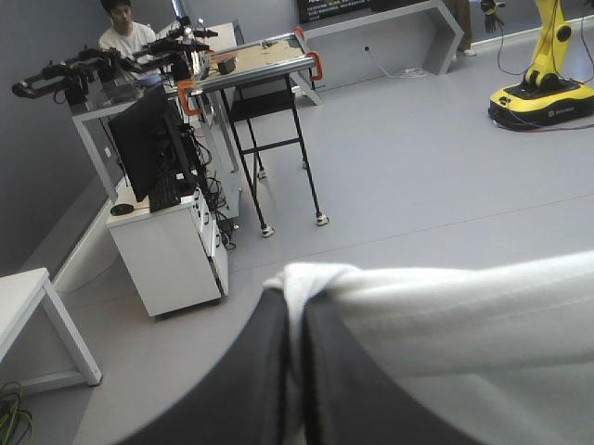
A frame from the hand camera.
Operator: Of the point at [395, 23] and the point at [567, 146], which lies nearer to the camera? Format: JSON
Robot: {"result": "point at [567, 146]"}
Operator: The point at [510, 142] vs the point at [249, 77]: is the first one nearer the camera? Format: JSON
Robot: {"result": false}
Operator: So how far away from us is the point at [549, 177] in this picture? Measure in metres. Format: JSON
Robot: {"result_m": 2.88}
